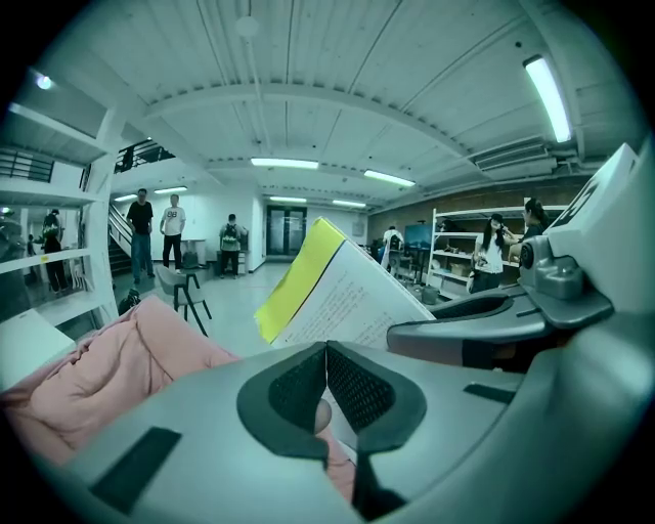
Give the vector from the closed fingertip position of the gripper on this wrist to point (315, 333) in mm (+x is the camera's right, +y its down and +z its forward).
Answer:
(-19, 25, 57)

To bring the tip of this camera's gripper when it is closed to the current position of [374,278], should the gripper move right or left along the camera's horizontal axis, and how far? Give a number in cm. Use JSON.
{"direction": "right", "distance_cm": 3.6}

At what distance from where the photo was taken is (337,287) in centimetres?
15.3

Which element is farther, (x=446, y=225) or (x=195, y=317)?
(x=446, y=225)

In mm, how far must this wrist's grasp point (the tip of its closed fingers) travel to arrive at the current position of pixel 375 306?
44

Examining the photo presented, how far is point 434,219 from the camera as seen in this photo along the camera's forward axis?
10.131 feet

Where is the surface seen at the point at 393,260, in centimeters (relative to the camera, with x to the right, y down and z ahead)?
(183.8, -9.6, 395.6)

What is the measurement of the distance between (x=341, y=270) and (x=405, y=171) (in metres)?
4.27

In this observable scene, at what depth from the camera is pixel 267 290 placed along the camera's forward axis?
124.20 inches

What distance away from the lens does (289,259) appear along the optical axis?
6042 mm

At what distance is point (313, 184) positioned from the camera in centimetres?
468.6

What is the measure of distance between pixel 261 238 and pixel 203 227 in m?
2.13

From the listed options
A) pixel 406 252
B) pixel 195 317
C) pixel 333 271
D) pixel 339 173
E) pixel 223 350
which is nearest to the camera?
pixel 333 271

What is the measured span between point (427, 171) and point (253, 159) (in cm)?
370.0

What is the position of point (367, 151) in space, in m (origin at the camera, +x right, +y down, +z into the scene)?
(0.856, -2.244, 2.640)

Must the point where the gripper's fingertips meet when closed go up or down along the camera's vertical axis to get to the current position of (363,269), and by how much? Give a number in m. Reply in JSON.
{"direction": "up", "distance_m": 0.048}

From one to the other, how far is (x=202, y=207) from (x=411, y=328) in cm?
561.8

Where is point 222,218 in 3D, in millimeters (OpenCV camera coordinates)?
(-3081, -1375, 4070)

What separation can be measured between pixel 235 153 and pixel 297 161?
4.941 feet

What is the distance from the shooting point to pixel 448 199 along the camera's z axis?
3232 millimetres

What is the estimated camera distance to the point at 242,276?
398.8 centimetres

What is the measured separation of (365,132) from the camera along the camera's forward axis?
80.69 inches

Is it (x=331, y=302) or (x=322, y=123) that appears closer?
(x=331, y=302)

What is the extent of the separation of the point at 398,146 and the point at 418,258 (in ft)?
9.89

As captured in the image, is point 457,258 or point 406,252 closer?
point 457,258

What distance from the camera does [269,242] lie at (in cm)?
586.1

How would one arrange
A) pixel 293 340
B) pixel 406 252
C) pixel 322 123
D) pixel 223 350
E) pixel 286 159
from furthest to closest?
pixel 406 252, pixel 286 159, pixel 322 123, pixel 223 350, pixel 293 340
